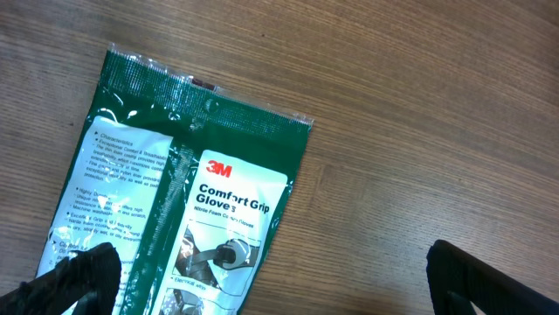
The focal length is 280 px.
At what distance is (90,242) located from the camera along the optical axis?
17.4cm

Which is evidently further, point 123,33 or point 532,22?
point 532,22

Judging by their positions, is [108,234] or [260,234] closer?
[108,234]

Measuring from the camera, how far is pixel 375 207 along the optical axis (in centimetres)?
22.8

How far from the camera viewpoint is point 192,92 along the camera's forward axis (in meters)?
0.199

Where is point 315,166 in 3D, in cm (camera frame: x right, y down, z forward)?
(2.7, 0.6, 21.8)

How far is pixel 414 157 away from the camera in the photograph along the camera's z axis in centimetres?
23.6

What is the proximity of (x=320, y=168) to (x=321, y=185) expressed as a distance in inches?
0.53

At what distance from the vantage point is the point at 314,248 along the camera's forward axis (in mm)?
218

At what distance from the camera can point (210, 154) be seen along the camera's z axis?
19.9 cm

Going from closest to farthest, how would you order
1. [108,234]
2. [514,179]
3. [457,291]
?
[457,291], [108,234], [514,179]

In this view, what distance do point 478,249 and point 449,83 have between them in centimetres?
14.9

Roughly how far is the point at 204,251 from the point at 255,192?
0.053 meters

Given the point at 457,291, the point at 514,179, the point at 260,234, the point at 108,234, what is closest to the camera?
the point at 457,291

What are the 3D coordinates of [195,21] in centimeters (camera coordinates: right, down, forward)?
(-6.0, -9.7, 20.0)

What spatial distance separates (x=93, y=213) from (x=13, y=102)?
0.284 feet

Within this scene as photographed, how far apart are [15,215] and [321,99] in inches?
8.66

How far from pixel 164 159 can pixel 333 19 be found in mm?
165

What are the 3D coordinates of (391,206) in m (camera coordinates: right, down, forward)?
(0.091, 0.040, 0.232)

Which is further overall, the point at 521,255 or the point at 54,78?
the point at 521,255

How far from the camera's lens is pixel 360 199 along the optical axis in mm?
226

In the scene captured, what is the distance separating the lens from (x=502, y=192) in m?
0.256

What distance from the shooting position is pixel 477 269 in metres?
0.072
